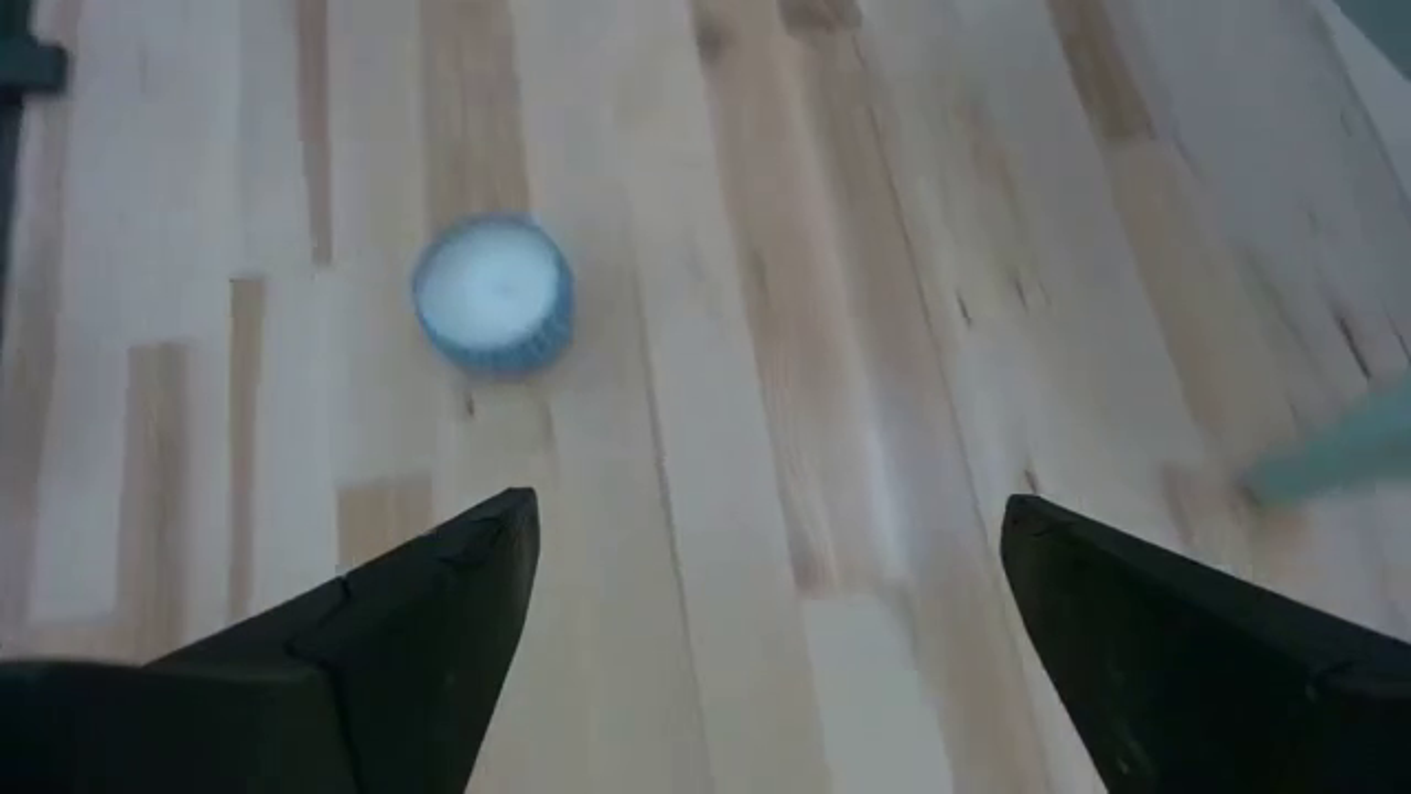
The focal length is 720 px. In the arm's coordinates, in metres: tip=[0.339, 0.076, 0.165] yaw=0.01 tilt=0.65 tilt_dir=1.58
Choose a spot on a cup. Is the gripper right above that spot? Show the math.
Cup: at (490, 290)
Where the gripper would land: (735, 578)
Error right in the picture: about -0.097 m
Error up in the picture: about 0.108 m
Picture right, in the arm's axes = (cos(yaw), sin(yaw)) = (cos(0.01), sin(0.01)) = (1.000, 0.010)
Picture up, in the arm's axes = (-sin(yaw), cos(yaw)) = (-0.010, 1.000)
Move = error right * picture right + error up * picture up = -0.097 * (1.000, 0.010) + 0.108 * (-0.010, 1.000) = (-0.098, 0.107) m
Target = tip + move = (0.339, 0.076) + (-0.098, 0.107) = (0.241, 0.183) m
Distance to move = sqrt((-0.098)^2 + 0.107^2) = 0.145 m
Lined up (within 0.02 m)? 0.145 >= 0.02, so no
